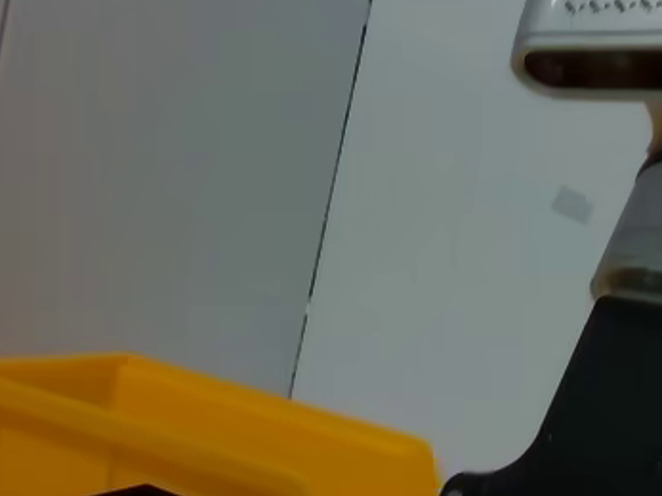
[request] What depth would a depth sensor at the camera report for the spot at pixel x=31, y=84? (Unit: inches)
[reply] 24
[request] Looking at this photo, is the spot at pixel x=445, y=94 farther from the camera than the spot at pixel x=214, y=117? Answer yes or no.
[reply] Yes
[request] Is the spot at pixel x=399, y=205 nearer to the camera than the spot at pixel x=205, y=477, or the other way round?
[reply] spot at pixel x=205, y=477
